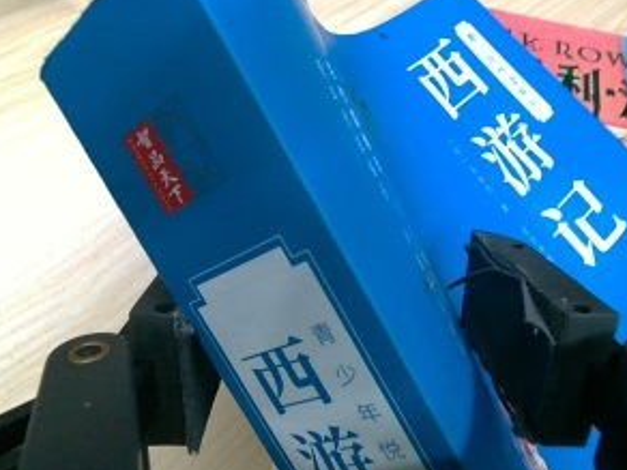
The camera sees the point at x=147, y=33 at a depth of 6 centimetres.
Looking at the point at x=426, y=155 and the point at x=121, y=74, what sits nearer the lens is the point at x=121, y=74.
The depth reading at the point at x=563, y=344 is 7 centimetres.
